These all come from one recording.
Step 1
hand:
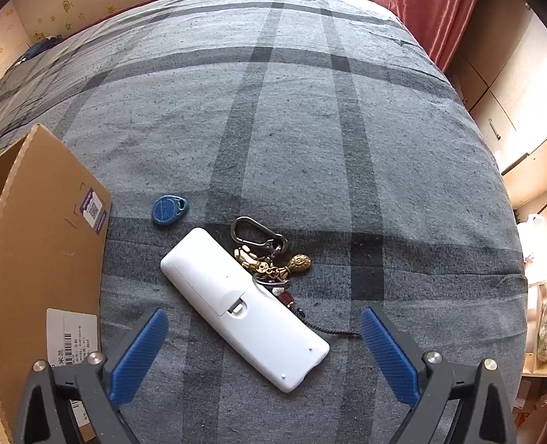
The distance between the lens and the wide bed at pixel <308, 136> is 21.7 centimetres.
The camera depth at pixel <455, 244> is 17.4 centimetres.
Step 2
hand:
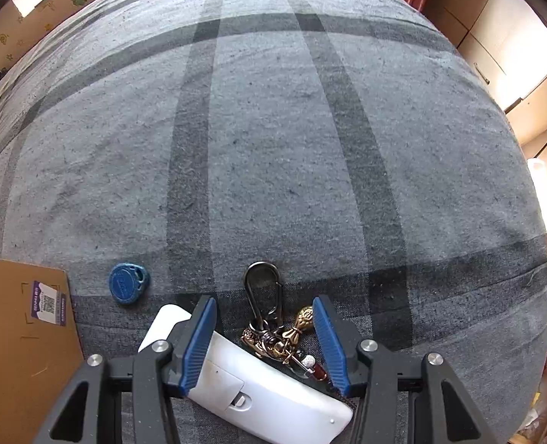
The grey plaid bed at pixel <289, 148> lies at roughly 14.9 centimetres from the camera.
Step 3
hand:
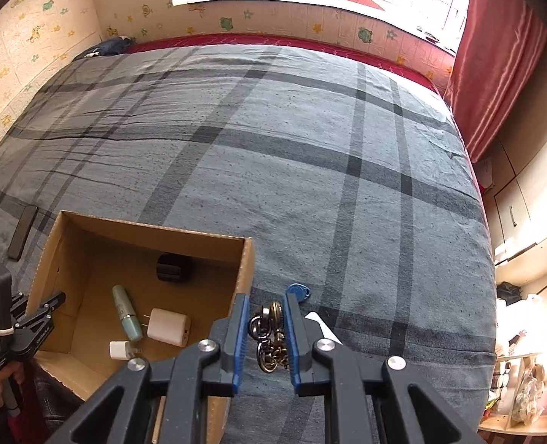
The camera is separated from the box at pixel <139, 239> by 25.1 centimetres.
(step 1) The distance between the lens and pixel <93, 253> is 15.0 centimetres.
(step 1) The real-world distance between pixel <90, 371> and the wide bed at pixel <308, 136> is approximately 23.6 centimetres.
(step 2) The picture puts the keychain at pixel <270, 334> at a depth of 12.0 centimetres.
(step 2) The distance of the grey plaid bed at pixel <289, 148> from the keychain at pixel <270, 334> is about 11.5 centimetres.
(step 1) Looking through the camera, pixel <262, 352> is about 13.5 centimetres away.
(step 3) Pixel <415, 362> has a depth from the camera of 25.2 centimetres.
